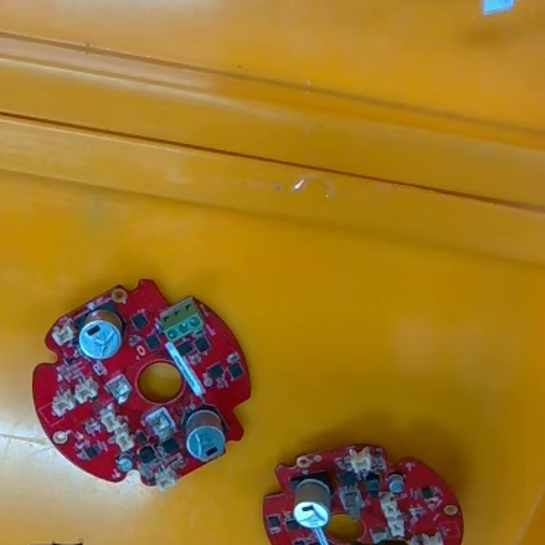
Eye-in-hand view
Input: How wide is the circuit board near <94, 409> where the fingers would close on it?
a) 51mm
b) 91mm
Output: b) 91mm
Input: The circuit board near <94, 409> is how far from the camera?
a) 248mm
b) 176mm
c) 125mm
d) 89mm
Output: a) 248mm
